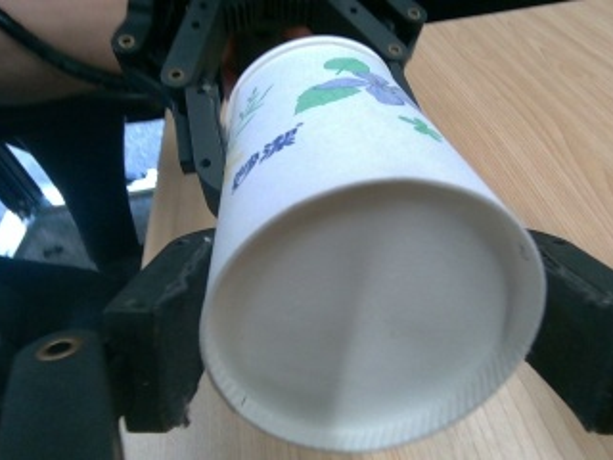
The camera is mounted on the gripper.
The camera sees the point at <307, 388> at a depth of 0.074m.
The point at <161, 242> lies at roughly 0.298m from the camera.
By my estimate, the point at <529, 79> is 0.387m from the camera.
From the viewpoint of this photo, the point at <173, 79> is 0.127m away.
As the crow flies, the point at <435, 345> to the point at <529, 79> is 0.403m.
Depth-wise, of the point at <435, 345> and the point at <581, 152>, the nearer is the point at <435, 345>.
The estimated depth of the point at <213, 129> from the camera is 0.121m.
The Euclidean distance from the point at <581, 152> to the point at <307, 388> measures 0.328m.
